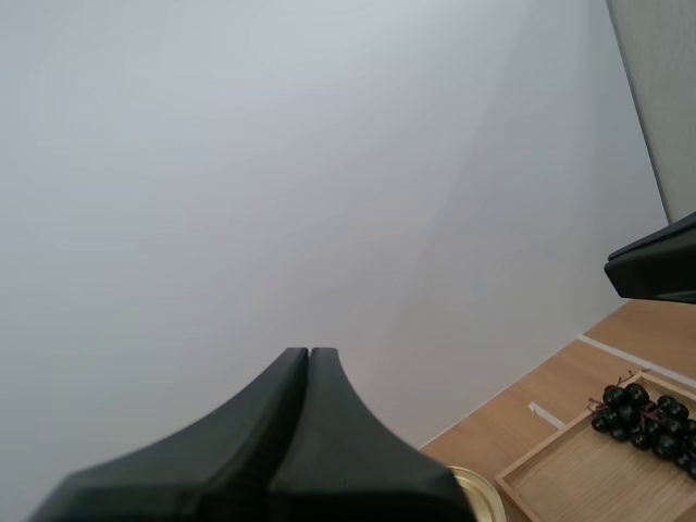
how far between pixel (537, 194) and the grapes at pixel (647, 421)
0.350 m

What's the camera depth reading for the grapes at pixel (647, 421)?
0.504 m

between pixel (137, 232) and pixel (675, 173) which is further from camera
pixel (675, 173)

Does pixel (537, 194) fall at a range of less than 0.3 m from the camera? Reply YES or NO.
NO

